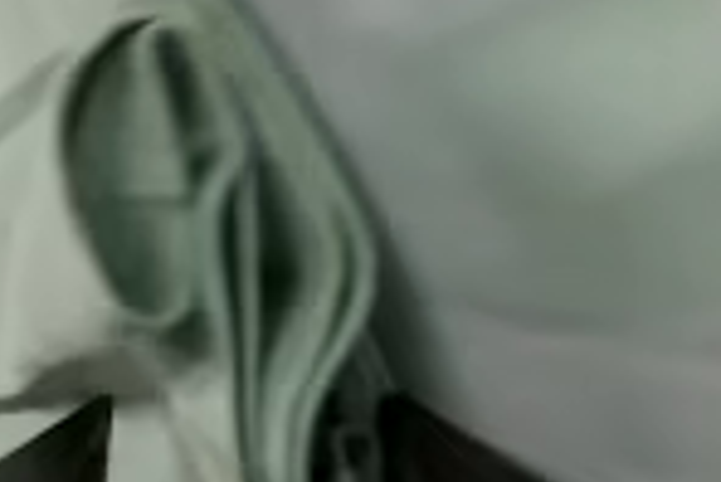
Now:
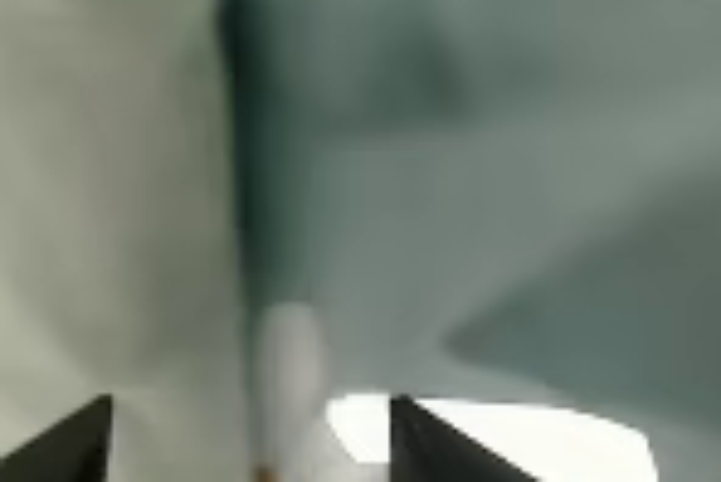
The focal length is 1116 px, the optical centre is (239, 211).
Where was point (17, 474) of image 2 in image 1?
on the gripper
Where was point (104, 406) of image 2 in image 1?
on the gripper
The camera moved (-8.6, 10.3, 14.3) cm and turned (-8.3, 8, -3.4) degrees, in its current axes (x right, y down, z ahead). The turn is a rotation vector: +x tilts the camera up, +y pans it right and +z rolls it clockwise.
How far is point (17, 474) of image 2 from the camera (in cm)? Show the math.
Match in image 1: it moves with the camera, so can't triangulate
Depth by eye ≈ 15.5 cm
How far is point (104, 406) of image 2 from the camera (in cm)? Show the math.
Match in image 1: it moves with the camera, so can't triangulate
Depth by eye ≈ 18.5 cm
